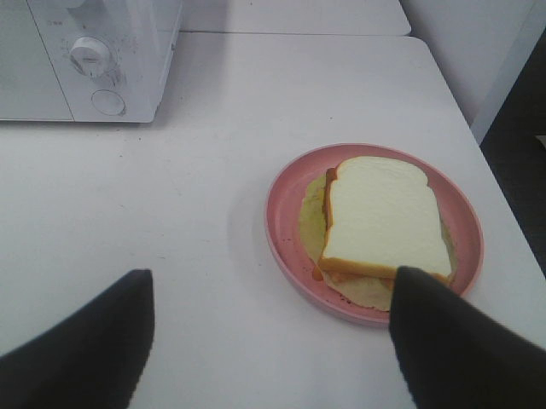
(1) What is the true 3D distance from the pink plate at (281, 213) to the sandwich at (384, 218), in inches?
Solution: Close to 4.1 in.
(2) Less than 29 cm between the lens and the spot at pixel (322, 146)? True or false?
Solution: false
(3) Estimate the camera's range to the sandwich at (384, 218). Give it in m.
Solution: 0.382 m from the camera.
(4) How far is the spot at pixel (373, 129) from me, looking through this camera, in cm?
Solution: Roughly 54.8 cm.
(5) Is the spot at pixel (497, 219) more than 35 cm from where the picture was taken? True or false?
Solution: true
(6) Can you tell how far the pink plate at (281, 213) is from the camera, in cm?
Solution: The pink plate at (281, 213) sits about 43.3 cm away.
